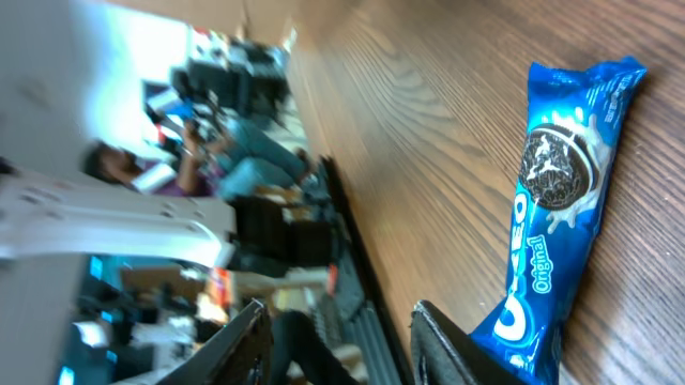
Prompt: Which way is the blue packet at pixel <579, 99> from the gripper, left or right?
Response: Easy: right.

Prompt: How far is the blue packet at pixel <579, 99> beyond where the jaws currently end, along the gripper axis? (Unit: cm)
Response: That'd be 11.0 cm.

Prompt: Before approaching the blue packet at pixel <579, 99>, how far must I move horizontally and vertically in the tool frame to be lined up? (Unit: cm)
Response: Move the gripper 12.3 cm to the right and 4.0 cm up.

